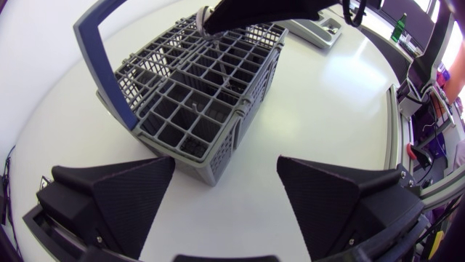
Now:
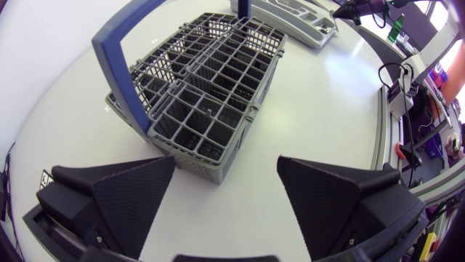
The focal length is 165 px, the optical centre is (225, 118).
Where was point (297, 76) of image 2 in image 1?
[306, 75]
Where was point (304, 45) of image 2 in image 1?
[312, 45]
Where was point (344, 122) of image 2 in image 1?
[353, 123]
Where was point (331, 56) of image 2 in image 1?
[338, 56]
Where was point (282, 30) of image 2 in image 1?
[288, 28]
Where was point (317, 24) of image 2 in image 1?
[324, 24]
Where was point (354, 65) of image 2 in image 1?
[360, 66]
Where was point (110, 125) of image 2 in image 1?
[111, 126]
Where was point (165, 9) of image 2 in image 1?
[168, 8]
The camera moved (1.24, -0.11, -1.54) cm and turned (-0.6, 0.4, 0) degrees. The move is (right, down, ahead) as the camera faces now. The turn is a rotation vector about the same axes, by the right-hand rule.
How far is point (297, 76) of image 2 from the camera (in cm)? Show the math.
In image 1: (306, 75)
Lens distortion: too large to triangulate
Depth ≈ 33.4 cm
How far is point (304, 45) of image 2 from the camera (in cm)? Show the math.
In image 1: (312, 45)
Lens distortion: too large to triangulate
Depth ≈ 40.5 cm
